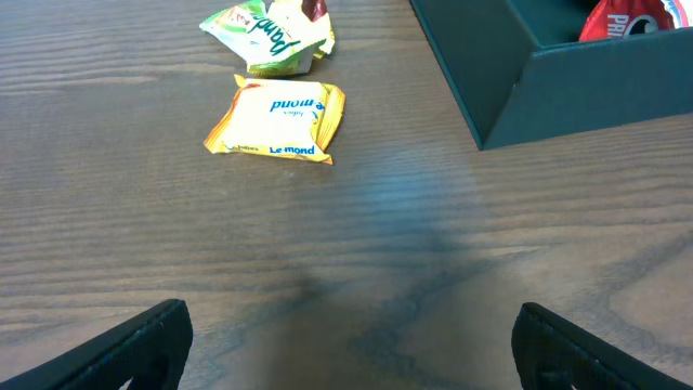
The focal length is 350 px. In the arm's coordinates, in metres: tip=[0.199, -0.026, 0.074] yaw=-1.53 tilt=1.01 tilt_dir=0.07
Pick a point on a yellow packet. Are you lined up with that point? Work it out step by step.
Yellow packet: at (279, 120)
Spot straight below the gripper: (352, 358)
Offset right in the picture ≈ -0.045 m
Offset up in the picture ≈ 0.131 m
Picture right, in the arm's axes = (cos(yaw), sin(yaw)) = (cos(-1.53), sin(-1.53)) = (0.041, -0.999)
Picture up, in the arm's axes = (-sin(yaw), cos(yaw)) = (0.999, 0.041)
Move = offset right · picture right + offset up · picture up = -0.045 · (0.041, -0.999) + 0.131 · (0.999, 0.041) = (0.129, 0.050) m
Goal = tip + move = (0.199, -0.026) + (0.129, 0.050) = (0.328, 0.024) m
Length of the move = √(0.129² + 0.050²) = 0.138 m
Lined up (within 0.02 m)? 0.138 ≥ 0.02, so no
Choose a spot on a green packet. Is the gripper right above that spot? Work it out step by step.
Green packet: at (275, 43)
Spot straight below the gripper: (352, 358)
Offset right in the picture ≈ -0.051 m
Offset up in the picture ≈ 0.189 m
Picture right, in the arm's axes = (cos(yaw), sin(yaw)) = (cos(-1.53), sin(-1.53)) = (0.041, -0.999)
Picture up, in the arm's axes = (-sin(yaw), cos(yaw)) = (0.999, 0.041)
Move = offset right · picture right + offset up · picture up = -0.051 · (0.041, -0.999) + 0.189 · (0.999, 0.041) = (0.187, 0.059) m
Goal = tip + move = (0.199, -0.026) + (0.187, 0.059) = (0.386, 0.033) m
Length of the move = √(0.187² + 0.059²) = 0.196 m
Lined up (within 0.02 m)? 0.196 ≥ 0.02, so no
